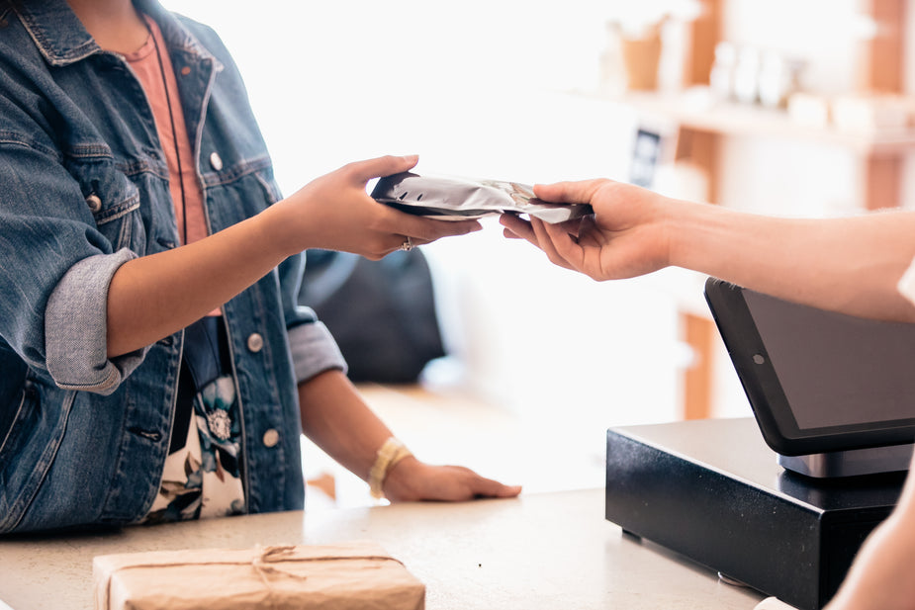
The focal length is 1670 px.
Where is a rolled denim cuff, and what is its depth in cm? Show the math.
Location: (85, 328)
Edges: (85, 391), (88, 257)
Span in the image = √((88 − 85)² + (391 − 257)²) = 134 px
Physical span ≈ 12.4 cm
Depth = focal length × physical span ÷ span in the image = 1670 × 12.4 ÷ 134 = 154.5 cm
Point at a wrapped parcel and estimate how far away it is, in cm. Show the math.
Location: (469, 198)
Edges: (372, 190), (592, 210)
Span in the image = √((592 − 372)² + (210 − 190)²) = 221 px
Physical span ≈ 20.5 cm
Depth = focal length × physical span ÷ span in the image = 1670 × 20.5 ÷ 221 = 154.9 cm
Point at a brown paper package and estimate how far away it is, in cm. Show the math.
Location: (256, 580)
Edges: (96, 580), (416, 580)
Span in the image = 416 − 96 = 320 px
Physical span ≈ 25.0 cm
Depth = focal length × physical span ÷ span in the image = 1670 × 25.0 ÷ 320 = 130.5 cm
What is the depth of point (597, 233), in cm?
163.1
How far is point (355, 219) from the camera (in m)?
1.59
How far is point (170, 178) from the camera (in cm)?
176.1
